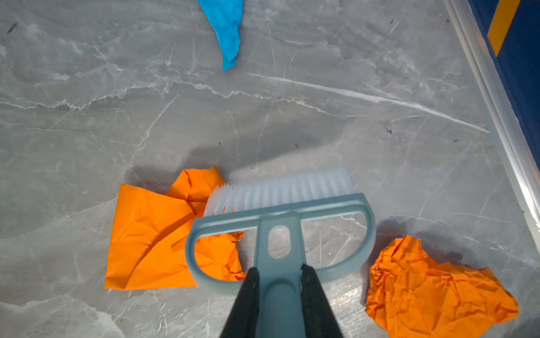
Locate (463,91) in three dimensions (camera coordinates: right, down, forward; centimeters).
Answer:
(18.5, -6.9, 20.3)

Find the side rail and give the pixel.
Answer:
(511, 149)

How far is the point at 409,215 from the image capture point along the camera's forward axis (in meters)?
0.21

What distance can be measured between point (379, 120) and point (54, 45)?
291 mm

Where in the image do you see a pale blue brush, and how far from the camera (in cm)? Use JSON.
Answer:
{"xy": [280, 195], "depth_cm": 13.3}

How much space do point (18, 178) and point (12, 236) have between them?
1.75 inches

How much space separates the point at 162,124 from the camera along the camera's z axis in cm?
20.0

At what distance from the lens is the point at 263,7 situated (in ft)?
0.65

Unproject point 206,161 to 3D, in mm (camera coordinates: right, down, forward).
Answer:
(-54, -7, 202)

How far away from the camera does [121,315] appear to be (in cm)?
20.6

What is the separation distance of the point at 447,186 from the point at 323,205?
16.4 cm

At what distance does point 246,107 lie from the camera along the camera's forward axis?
0.20 meters

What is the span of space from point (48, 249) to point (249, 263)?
6.51 inches

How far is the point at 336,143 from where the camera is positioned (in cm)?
20.3

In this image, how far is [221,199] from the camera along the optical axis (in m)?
0.14

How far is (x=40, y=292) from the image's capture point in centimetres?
20.4
